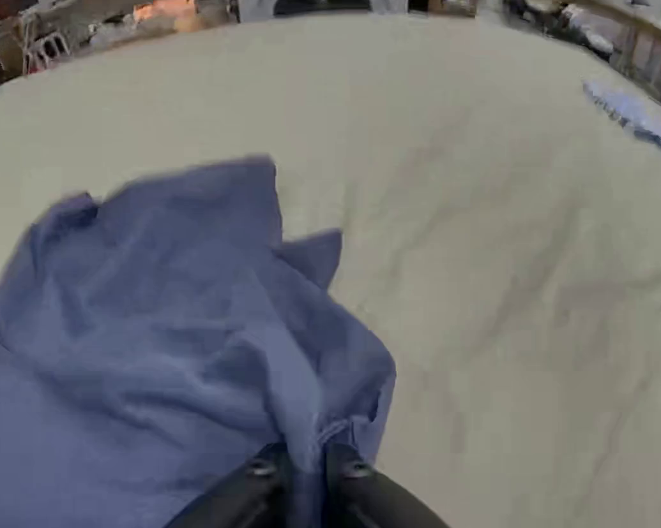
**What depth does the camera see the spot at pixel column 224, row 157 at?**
I'd estimate 26.9 centimetres.

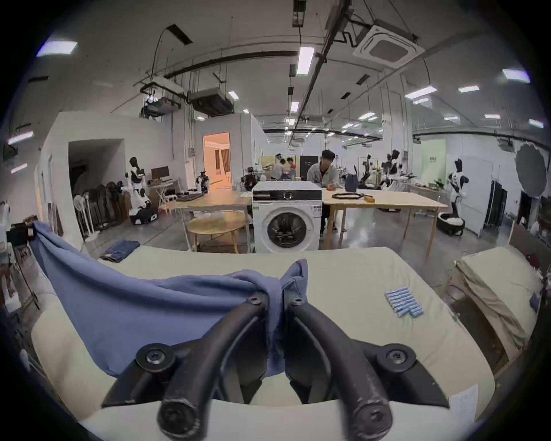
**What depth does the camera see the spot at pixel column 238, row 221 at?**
I'd estimate 181.4 centimetres.

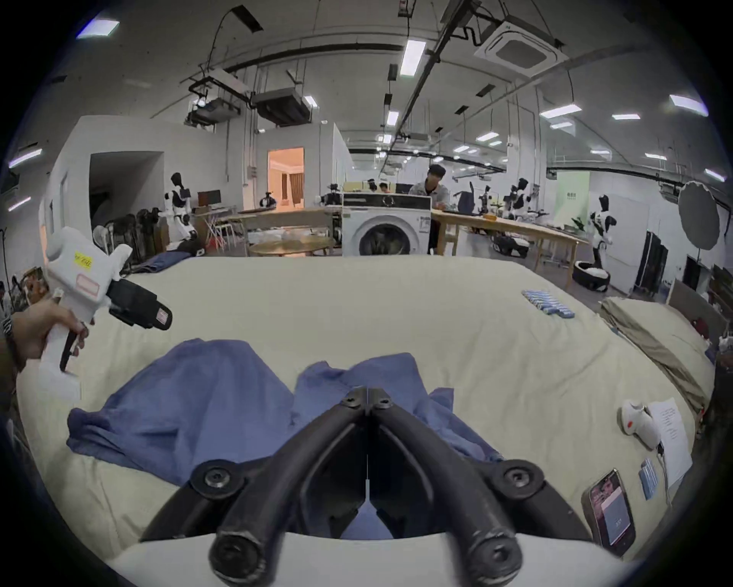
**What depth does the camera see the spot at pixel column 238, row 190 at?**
I'd estimate 483.3 centimetres.

